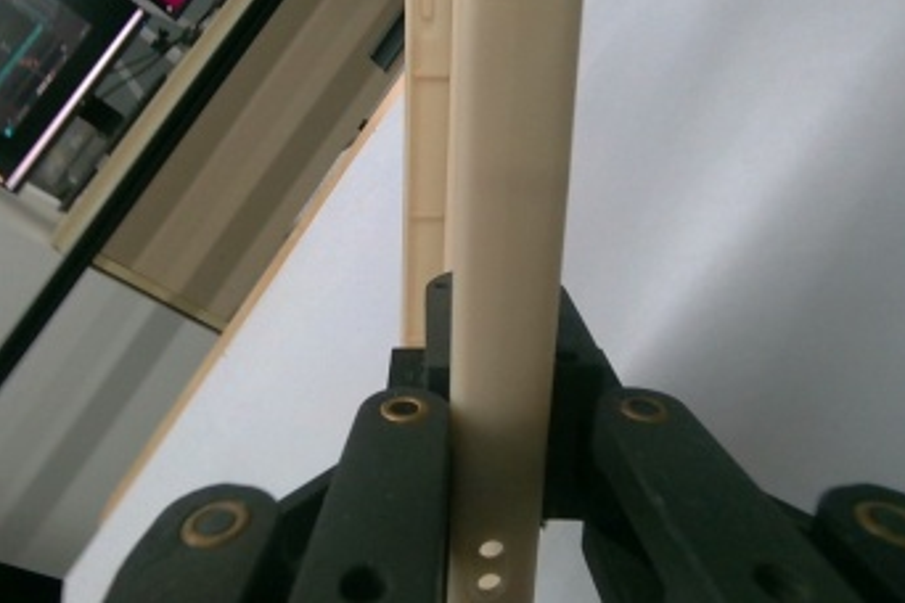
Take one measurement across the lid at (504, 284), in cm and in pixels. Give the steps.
Real size ~ 1.3 cm
Endpoints: (453, 283), (558, 287)
Apparent size = sqrt((558 - 453)**2 + (287 - 283)**2) = 105 px
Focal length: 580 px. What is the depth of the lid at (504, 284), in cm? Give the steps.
Depth = focal length * real size / apparent size = 580 * 1.3 / 105 = 7.2 cm
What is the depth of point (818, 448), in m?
0.12
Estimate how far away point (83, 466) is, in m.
1.35
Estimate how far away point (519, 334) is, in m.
0.07
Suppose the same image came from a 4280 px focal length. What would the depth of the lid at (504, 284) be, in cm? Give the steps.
Depth = focal length * real size / apparent size = 4280 * 1.3 / 105 = 53.0 cm
